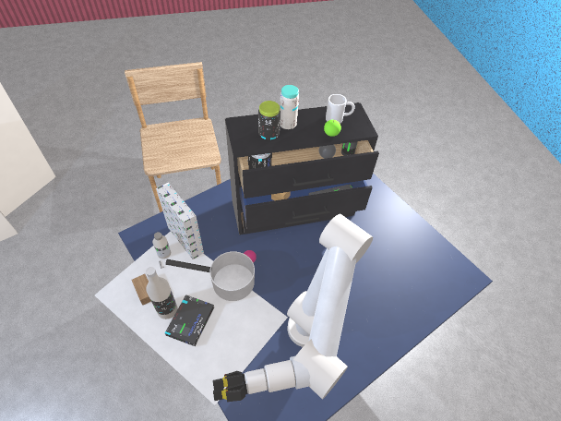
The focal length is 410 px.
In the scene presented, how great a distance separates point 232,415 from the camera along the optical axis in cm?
135.9

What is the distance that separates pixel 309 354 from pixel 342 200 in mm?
682

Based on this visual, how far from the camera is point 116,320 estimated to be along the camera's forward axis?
229.1 cm

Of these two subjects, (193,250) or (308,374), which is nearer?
(308,374)

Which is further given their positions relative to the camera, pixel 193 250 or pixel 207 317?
pixel 193 250

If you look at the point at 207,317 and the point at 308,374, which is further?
the point at 207,317

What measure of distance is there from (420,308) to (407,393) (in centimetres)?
75.1

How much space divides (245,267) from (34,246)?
63.73 inches

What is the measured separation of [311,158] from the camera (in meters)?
1.633

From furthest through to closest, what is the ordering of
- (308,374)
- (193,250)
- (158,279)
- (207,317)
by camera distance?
(193,250), (207,317), (158,279), (308,374)

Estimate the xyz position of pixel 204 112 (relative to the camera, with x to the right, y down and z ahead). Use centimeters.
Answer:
(-47.4, -61.2, 258.8)

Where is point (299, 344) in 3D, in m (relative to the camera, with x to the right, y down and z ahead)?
(0.069, 0.488, 1.496)

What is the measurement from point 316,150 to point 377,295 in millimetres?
635

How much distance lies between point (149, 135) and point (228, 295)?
1378 mm

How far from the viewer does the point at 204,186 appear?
9.530 ft

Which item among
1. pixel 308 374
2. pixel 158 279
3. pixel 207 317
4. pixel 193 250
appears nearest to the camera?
pixel 308 374

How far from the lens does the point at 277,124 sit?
141.6 cm

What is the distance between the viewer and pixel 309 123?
1527mm

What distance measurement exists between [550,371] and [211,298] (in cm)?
190.4

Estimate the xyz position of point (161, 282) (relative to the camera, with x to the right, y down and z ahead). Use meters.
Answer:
(-0.402, 0.240, 1.394)

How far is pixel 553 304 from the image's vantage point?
244.4cm

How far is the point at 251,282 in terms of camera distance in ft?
5.148

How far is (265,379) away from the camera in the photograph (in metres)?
1.066
